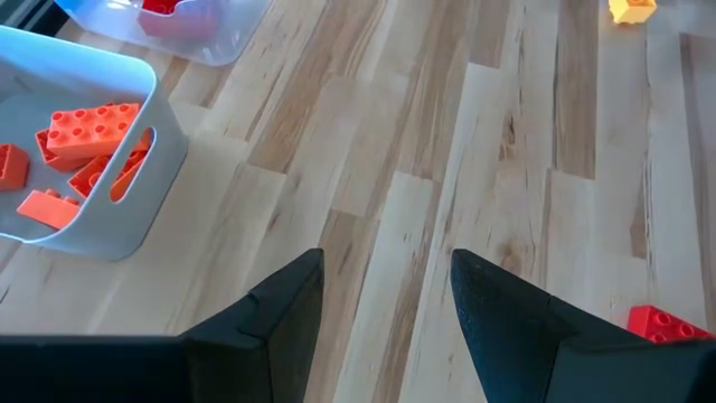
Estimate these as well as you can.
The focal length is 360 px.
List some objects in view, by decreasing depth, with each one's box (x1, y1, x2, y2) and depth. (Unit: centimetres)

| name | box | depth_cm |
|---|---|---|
| clear plastic container | [56, 0, 270, 66] | 32.6 |
| light blue plastic bin | [0, 26, 188, 260] | 30.3 |
| orange toy brick | [36, 129, 91, 172] | 28.4 |
| orange toy brick | [68, 151, 147, 202] | 27.8 |
| red toy brick | [68, 156, 110, 198] | 27.8 |
| orange toy brick | [47, 104, 150, 159] | 26.5 |
| red toy brick | [628, 306, 715, 344] | 25.7 |
| orange toy brick | [17, 189, 79, 229] | 25.7 |

